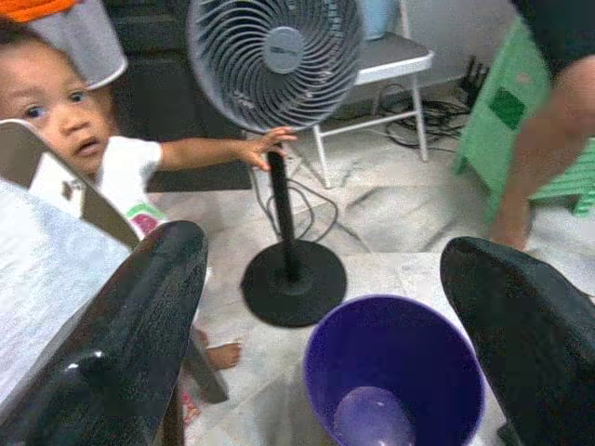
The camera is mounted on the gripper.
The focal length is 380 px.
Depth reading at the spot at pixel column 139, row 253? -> The spot at pixel column 139, row 253 sits 3.0 inches from the camera.
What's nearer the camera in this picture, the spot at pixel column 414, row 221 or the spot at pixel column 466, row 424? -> Out of the spot at pixel column 414, row 221 and the spot at pixel column 466, row 424, closest to the camera is the spot at pixel column 466, row 424.
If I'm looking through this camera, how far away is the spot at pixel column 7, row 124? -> The photo places the spot at pixel column 7, row 124 at a depth of 13.4 inches.
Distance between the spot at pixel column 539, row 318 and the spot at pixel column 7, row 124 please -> Taking depth into account, the spot at pixel column 539, row 318 and the spot at pixel column 7, row 124 are 16.8 inches apart.
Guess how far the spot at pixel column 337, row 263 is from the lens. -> From where the picture was taken, the spot at pixel column 337, row 263 is about 42.7 inches away.
